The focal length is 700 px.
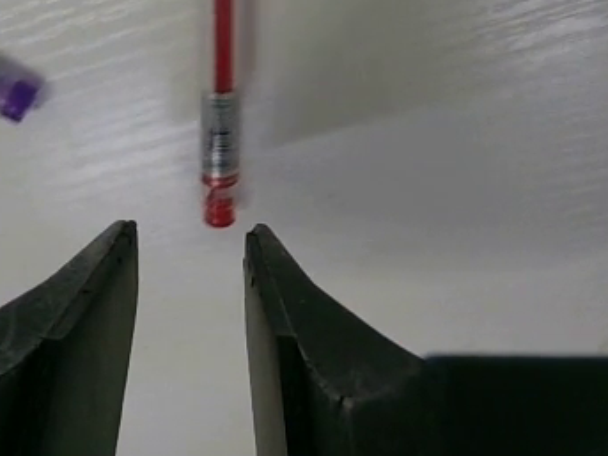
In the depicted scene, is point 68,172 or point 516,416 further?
point 68,172

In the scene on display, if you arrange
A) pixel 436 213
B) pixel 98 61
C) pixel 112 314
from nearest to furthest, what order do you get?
pixel 112 314 < pixel 98 61 < pixel 436 213

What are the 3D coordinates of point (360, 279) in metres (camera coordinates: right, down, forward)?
(0.014, 0.013, 0.189)

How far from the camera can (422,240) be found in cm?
18.0

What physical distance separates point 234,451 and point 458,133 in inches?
5.31

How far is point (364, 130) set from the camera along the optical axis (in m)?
0.161

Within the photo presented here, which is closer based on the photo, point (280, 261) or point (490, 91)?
point (280, 261)

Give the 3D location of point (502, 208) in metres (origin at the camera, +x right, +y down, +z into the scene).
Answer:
(0.047, -0.005, 0.174)

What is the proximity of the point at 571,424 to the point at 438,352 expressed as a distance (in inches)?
6.80

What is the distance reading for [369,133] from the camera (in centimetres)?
16.2

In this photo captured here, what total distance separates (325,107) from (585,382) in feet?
0.416

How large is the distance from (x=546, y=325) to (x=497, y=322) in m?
0.013

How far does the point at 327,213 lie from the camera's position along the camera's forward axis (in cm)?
17.6

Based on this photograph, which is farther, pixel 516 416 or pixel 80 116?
pixel 80 116

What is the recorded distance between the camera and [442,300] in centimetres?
19.3

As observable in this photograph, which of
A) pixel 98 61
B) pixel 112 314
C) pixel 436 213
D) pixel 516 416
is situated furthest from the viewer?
pixel 436 213

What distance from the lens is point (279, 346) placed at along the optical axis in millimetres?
86

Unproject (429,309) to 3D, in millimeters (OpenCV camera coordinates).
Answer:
(33, 21, 195)

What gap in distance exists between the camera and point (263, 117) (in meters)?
0.160

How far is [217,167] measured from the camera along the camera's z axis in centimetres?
16.5

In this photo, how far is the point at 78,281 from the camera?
107mm

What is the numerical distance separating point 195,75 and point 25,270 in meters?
0.081

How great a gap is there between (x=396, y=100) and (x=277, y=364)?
0.295 ft
